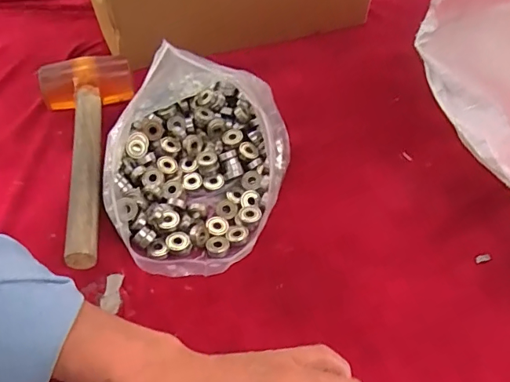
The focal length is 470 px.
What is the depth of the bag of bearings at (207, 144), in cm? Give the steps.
Edges: (166, 40), (166, 275)
Real size ≈ 22.0 cm
Size in the image = 275 - 40 = 235 px
Distance = focal length * real size / size in the image = 470 * 22.0 / 235 = 44.0 cm
